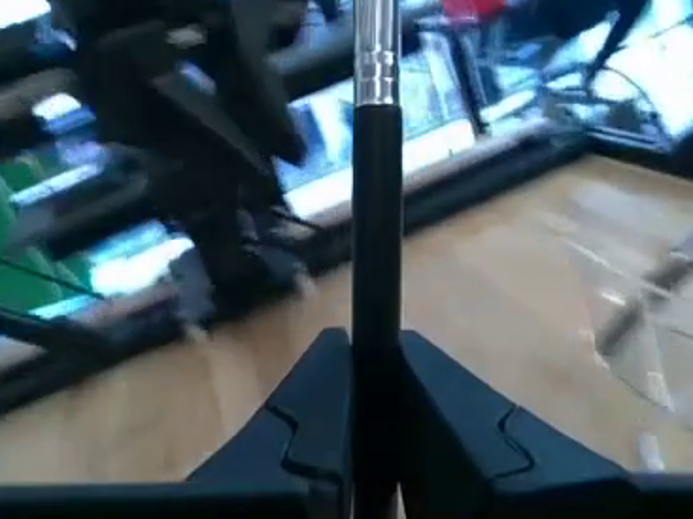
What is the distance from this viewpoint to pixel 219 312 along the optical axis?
0.551 m

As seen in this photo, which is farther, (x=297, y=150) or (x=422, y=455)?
(x=297, y=150)

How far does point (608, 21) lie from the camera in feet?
9.735

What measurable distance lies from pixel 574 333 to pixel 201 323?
31.3 centimetres

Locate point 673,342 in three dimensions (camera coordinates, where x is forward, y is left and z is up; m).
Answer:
(0.349, -0.180, -0.046)

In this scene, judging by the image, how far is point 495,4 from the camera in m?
2.168

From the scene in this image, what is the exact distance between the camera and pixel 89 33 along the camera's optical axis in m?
0.242

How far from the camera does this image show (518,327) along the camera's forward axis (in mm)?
409

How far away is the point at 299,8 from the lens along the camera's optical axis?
12.17 inches

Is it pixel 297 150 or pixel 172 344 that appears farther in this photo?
pixel 172 344

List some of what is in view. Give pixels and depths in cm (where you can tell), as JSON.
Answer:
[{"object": "slim dark brush", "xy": [369, 191], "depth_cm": 9.4}, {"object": "silver ferrule", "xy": [372, 29]}]

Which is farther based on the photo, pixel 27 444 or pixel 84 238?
pixel 84 238

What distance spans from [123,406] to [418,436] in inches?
17.96

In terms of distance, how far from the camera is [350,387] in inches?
3.21

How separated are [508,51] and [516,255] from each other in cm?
284.5

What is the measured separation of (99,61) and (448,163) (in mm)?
512

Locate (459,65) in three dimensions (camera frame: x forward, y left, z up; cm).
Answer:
(252.8, -46.0, 79.6)

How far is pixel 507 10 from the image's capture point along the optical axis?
2.173 meters
